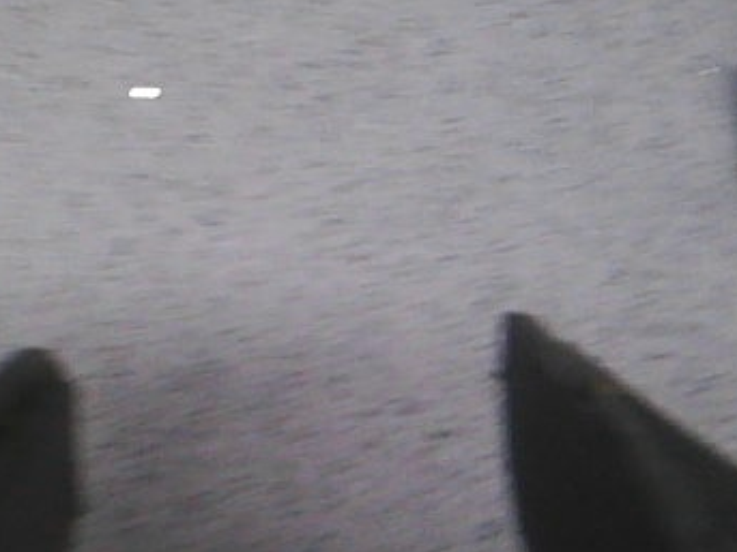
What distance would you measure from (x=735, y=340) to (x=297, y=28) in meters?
0.154

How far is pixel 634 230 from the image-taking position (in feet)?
1.031

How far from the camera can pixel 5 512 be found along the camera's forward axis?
0.106m

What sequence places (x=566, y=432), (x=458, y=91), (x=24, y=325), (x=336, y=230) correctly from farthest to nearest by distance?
1. (x=458, y=91)
2. (x=336, y=230)
3. (x=24, y=325)
4. (x=566, y=432)

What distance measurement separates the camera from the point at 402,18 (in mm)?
324

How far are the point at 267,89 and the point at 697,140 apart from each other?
134mm

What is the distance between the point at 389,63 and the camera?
317mm

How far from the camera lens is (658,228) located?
0.316m

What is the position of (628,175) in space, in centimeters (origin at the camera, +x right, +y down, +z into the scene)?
(7.8, -3.1, 32.1)

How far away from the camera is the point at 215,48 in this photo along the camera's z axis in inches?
11.99

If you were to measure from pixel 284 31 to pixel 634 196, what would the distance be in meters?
0.115

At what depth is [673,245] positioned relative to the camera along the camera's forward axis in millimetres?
315

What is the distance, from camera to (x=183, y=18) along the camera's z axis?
12.03 inches

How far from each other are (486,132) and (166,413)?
0.127 m

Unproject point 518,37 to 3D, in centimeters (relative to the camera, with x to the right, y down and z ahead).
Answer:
(4.7, -7.5, 33.1)

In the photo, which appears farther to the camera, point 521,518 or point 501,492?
point 501,492

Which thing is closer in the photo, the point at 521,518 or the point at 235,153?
the point at 521,518

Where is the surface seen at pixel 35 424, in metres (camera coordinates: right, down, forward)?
(-0.035, 0.016, 0.112)

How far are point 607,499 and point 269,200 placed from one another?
203mm

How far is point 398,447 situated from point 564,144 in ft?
0.354

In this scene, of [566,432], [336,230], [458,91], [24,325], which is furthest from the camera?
[458,91]

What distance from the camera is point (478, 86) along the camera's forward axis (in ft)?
1.053

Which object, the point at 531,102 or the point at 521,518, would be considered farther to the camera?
the point at 531,102
